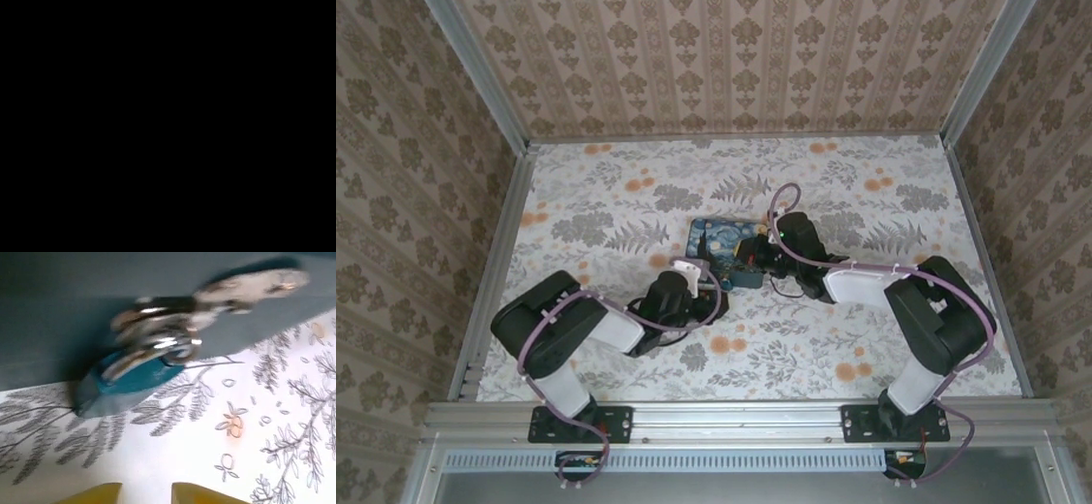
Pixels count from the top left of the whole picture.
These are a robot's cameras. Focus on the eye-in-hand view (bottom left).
what's the forward distance to the padlock at pixel (126,376) from the fingertips along the gripper's axis
0.008 m
The metal hasp at pixel (244,288) is to the right of the end effector, true?
A. No
B. Yes
B
sideways offset the padlock at pixel (126,376) vs gripper
Left: 0.005 m
